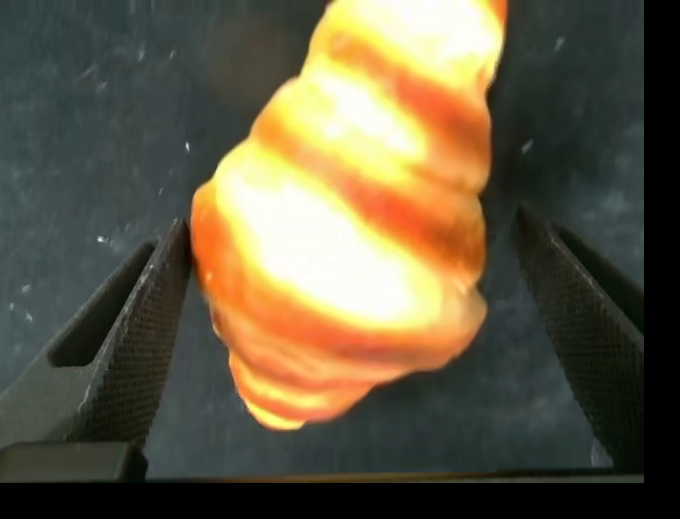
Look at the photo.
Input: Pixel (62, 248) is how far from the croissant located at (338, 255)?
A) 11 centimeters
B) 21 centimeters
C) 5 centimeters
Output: A
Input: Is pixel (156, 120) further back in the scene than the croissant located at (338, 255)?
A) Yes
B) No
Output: A
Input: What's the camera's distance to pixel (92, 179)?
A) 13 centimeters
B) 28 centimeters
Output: A
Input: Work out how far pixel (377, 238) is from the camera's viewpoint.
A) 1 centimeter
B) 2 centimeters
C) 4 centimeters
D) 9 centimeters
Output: D
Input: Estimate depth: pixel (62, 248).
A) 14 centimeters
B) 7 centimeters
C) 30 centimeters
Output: A
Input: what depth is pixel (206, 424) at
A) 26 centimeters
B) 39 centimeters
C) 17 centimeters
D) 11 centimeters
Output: C
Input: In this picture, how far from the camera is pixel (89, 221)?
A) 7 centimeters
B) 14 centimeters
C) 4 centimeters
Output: B
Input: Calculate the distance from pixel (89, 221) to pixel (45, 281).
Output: 3 centimeters
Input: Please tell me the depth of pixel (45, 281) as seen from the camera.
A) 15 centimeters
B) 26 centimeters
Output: A
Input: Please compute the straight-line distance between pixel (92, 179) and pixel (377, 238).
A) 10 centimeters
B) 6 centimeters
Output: A
